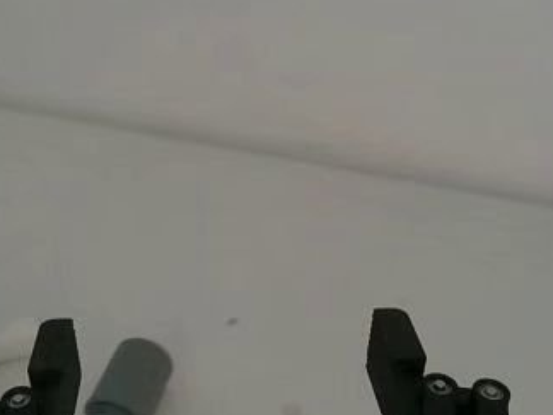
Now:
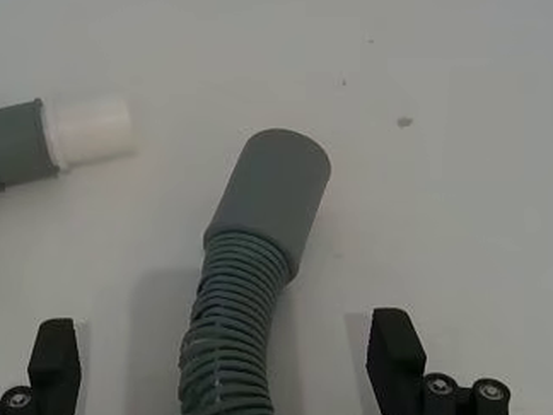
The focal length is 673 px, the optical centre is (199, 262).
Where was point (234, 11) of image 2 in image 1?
[124, 248]
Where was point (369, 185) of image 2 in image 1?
[208, 376]
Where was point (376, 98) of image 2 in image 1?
[218, 312]
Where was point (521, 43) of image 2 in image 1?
[321, 271]
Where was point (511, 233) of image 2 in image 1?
[301, 407]
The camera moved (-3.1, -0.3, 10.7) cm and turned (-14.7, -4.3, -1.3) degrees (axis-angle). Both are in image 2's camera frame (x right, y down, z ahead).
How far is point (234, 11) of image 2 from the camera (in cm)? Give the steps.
In image 1: (124, 248)
Lens distortion: small
With the camera's turn undone = (124, 248) rotated by (14.7, 4.3, 1.3) degrees = (175, 70)
Shift in x = 175 - 234 = -59 px
Pixels from centre = 175 - 199 = -24 px
Depth = (focal length * move right - pixels from centre * move ahead) / shift = (673 * (-3.1) - (-24) * 10.7) / (-59) = (-2086.3 - (-256.8)) / (-59) = -1829.5 / (-59) = 31.0 cm
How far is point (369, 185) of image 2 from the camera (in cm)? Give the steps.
In image 1: (208, 376)
Lens distortion: small
With the camera's turn undone = (208, 376) rotated by (14.7, 4.3, 1.3) degrees = (258, 203)
Shift in x = 258 - 369 = -111 px
Pixels from centre = 258 - 199 = 59 px
Depth = (focal length * move right - pixels from centre * move ahead) / shift = (673 * (-3.1) - 59 * 10.7) / (-111) = (-2086.3 - 631.3) / (-111) = -2717.6 / (-111) = 24.5 cm
